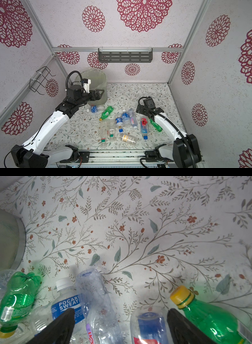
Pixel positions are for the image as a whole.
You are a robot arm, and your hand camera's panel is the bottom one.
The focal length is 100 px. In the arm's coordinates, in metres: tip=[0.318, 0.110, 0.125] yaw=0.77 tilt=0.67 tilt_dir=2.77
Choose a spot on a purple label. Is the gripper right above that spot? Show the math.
Purple label: pixel (90, 336)
Spot straight below the gripper: (139, 293)
Gap right in the image ≈ -0.080 m
Gap up in the image ≈ -0.065 m
Image right, in the arm's axes = (cos(yaw), sin(yaw)) = (cos(0.77), sin(0.77)) = (0.718, 0.696)
Image up, in the arm's axes = (-sin(yaw), cos(yaw)) = (-0.696, 0.718)
Move = gap right × image right + gap up × image up = -0.080 × (0.718, 0.696) + (-0.065) × (-0.696, 0.718) = (-0.012, -0.102) m
Target = tip + move = (0.318, 0.110) + (-0.012, -0.102) = (0.306, 0.008) m
Length of the move = √((-0.012)² + (-0.102)²) = 0.103 m
Lined up (within 0.02 m)? 0.103 ≥ 0.02, so no
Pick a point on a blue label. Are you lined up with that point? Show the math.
Blue label: pixel (67, 303)
Spot straight below the gripper: (139, 293)
Gap right in the image ≈ -0.128 m
Gap up in the image ≈ -0.017 m
Image right, in the arm's axes = (cos(yaw), sin(yaw)) = (cos(0.77), sin(0.77)) = (0.718, 0.696)
Image up, in the arm's axes = (-sin(yaw), cos(yaw)) = (-0.696, 0.718)
Move = gap right × image right + gap up × image up = -0.128 × (0.718, 0.696) + (-0.017) × (-0.696, 0.718) = (-0.080, -0.101) m
Target = tip + move = (0.318, 0.110) + (-0.080, -0.101) = (0.238, 0.009) m
Length of the move = √((-0.080)² + (-0.101)²) = 0.129 m
Lined up (within 0.02 m)? 0.129 ≥ 0.02, so no
